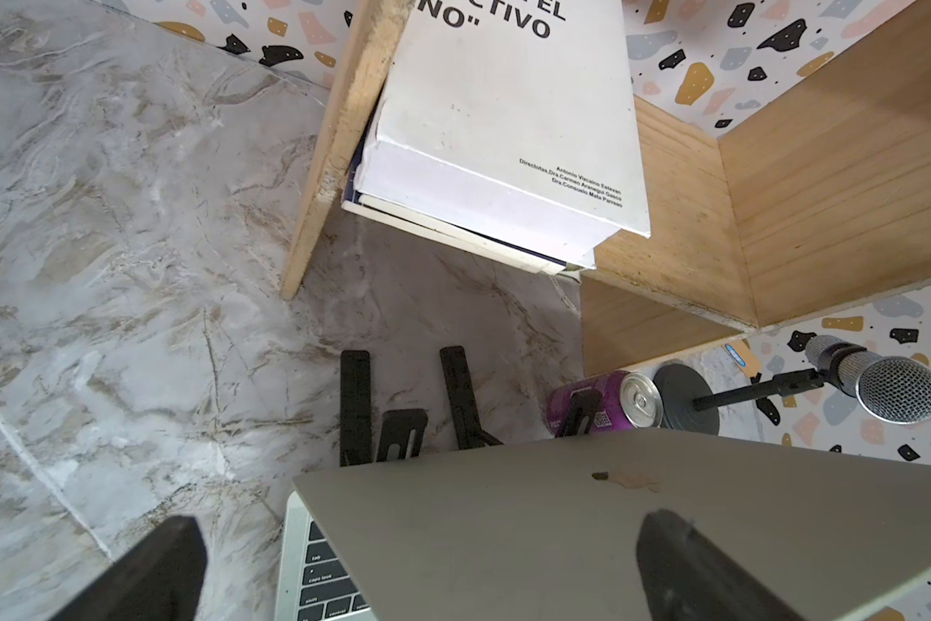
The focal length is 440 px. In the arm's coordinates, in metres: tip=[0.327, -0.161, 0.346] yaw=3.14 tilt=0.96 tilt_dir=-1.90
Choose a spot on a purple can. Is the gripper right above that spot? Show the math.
Purple can: pixel (631, 408)
Spot straight below the gripper: (288, 515)
Error right in the image: about 0.311 m
Error up in the image: about 0.079 m
Image right, in the arm's axes = (cos(yaw), sin(yaw)) = (cos(3.14), sin(3.14)) = (-1.000, 0.002)
Image up, in the arm's axes = (-sin(yaw), cos(yaw)) = (-0.002, -1.000)
Move = error right * image right + error up * image up = 0.311 * (-1.000, 0.002) + 0.079 * (-0.002, -1.000) = (-0.311, -0.078) m
Target = tip + move = (0.327, -0.161) + (-0.311, -0.078) = (0.016, -0.239) m
Length of the move = sqrt((-0.311)^2 + (-0.078)^2) = 0.321 m
Lined up (within 0.02 m)? 0.321 >= 0.02, so no
